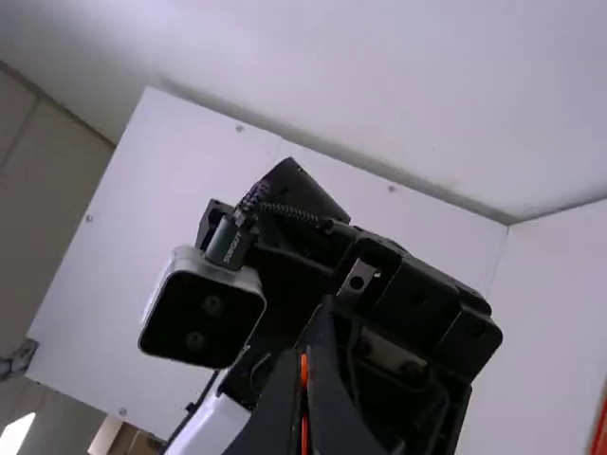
how much behind the surface at x=356, y=100 is the surface at x=17, y=238
[centimeters]
about 111 cm
quick check: the surface at x=411, y=134 or the surface at x=373, y=430 closer to cam?
the surface at x=373, y=430
i need the depth for the surface at x=442, y=234
[centimeters]
about 90 cm
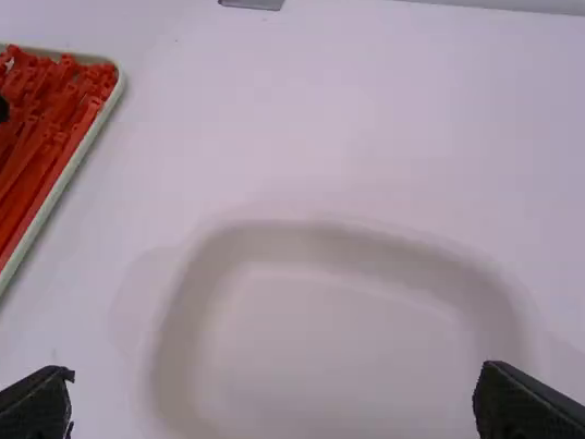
quick check: the dish at x=337, y=334 or the surface at x=178, y=88 closer to cam?
the dish at x=337, y=334
i need the depth for the surface at x=386, y=195
[centimeters]
about 30 cm
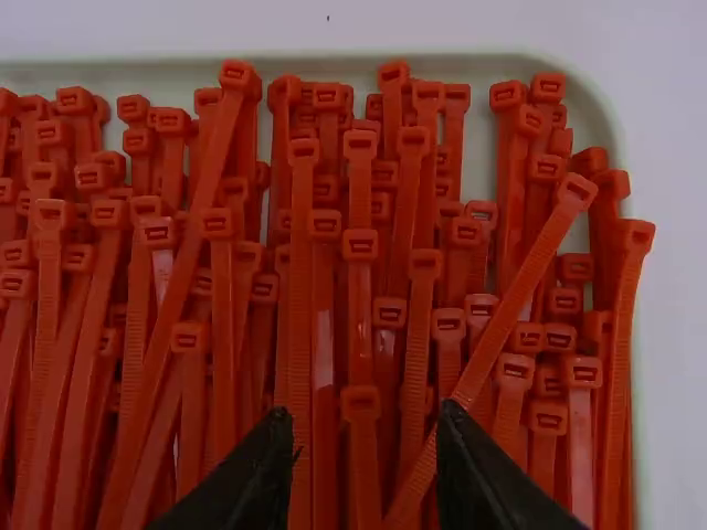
quick check: the tray at x=530, y=67 or the surface at x=579, y=420 closer to cam?
the surface at x=579, y=420
i need the depth for the surface at x=134, y=175
[centimeters]
about 14 cm
